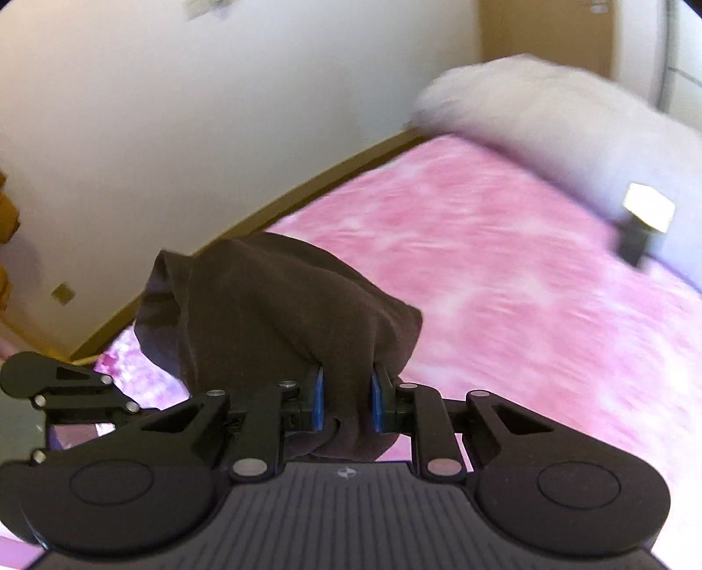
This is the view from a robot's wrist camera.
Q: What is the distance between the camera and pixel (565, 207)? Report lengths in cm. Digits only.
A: 47.3
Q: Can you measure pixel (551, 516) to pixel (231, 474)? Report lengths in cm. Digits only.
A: 6.1
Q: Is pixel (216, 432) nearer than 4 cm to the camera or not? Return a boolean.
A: false
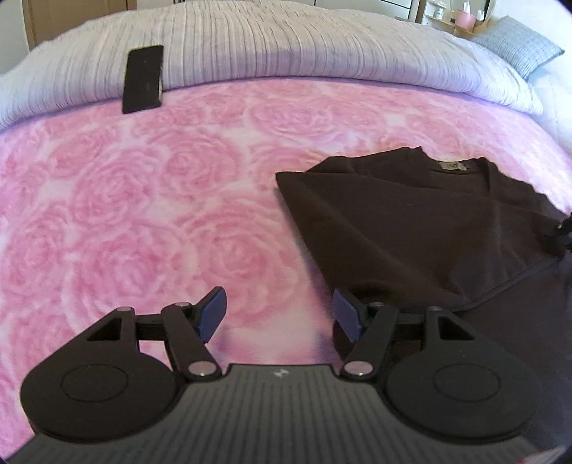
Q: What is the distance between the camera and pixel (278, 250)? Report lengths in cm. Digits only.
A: 22.8
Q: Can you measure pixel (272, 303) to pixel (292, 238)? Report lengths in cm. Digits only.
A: 6.4
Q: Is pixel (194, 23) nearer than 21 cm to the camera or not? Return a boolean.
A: false
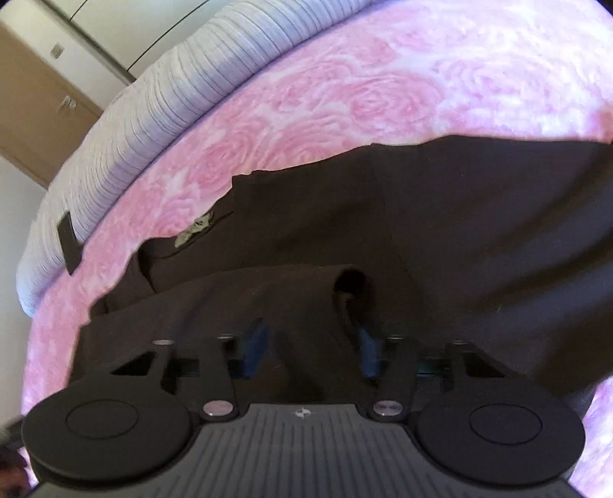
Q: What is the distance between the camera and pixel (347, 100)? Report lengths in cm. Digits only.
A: 24.1
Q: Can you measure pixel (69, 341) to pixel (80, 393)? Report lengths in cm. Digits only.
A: 52.8
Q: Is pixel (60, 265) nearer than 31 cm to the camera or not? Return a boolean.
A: false
